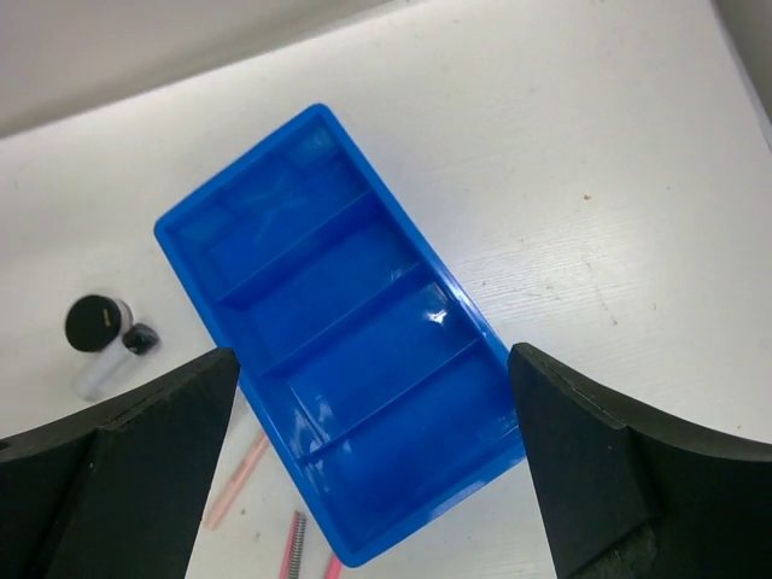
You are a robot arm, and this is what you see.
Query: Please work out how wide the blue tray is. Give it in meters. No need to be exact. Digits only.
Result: 0.19
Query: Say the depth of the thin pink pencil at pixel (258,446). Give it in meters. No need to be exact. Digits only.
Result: 0.46
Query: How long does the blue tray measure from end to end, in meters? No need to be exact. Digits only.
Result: 0.34
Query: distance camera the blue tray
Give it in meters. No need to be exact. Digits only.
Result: 0.45
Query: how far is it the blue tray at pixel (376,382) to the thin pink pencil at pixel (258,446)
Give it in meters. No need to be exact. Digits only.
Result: 0.13
